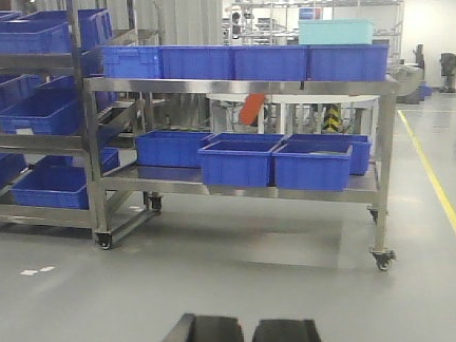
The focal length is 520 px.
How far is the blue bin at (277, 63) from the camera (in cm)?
218.7
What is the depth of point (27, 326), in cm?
204.2
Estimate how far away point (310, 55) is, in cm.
216.3
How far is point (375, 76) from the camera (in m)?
2.140
